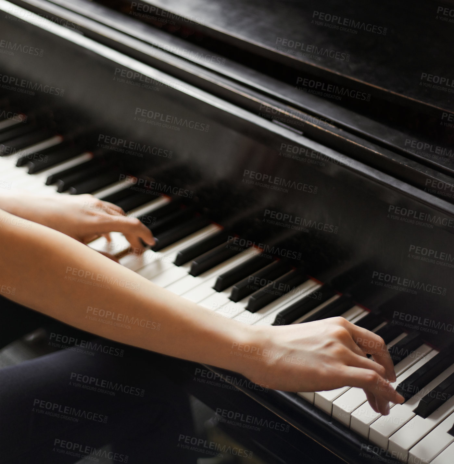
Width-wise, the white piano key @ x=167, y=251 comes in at 27 mm.
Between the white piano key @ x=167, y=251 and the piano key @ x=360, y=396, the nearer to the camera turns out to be the piano key.
